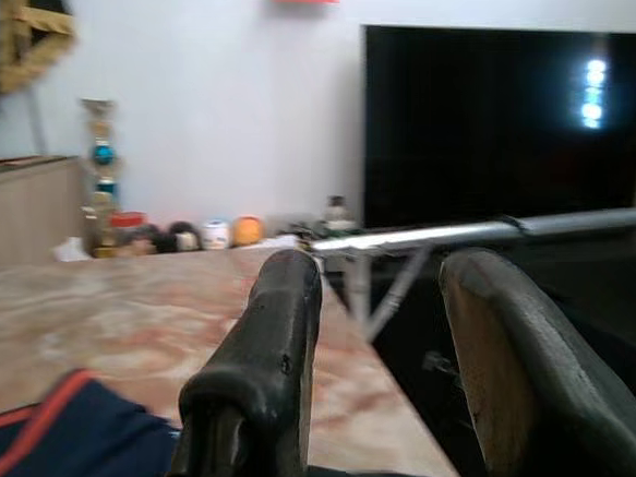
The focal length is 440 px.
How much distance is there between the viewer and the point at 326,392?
0.343 m

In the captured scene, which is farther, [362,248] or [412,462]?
[362,248]

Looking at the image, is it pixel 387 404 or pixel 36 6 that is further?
pixel 36 6

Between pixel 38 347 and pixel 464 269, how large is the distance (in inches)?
18.32

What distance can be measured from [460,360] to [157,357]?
36.8 cm

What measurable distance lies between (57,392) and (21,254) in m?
0.720

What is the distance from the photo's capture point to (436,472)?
263 mm

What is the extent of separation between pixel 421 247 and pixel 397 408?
49.7 cm

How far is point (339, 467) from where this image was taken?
0.267 m

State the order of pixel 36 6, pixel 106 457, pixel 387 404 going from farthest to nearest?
pixel 36 6 → pixel 387 404 → pixel 106 457

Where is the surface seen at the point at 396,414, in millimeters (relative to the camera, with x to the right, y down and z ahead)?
(56, 126, 317)

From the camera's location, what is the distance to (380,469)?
0.265 meters

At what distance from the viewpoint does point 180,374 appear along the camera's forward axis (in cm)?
36.8

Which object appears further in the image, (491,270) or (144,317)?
(144,317)

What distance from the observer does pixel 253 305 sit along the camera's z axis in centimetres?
7.5

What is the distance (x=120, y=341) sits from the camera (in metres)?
0.438

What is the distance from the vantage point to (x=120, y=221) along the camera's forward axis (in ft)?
3.928

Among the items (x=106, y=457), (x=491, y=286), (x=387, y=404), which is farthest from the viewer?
(x=387, y=404)

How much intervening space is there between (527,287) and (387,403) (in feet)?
0.910

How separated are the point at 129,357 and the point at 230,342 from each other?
38.6 cm

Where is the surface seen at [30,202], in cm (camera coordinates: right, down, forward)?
(-62.4, -7.8, 94.4)

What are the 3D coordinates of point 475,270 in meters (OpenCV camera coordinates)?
(0.031, 0.006, 0.087)

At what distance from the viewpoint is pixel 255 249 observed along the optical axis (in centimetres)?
79.8
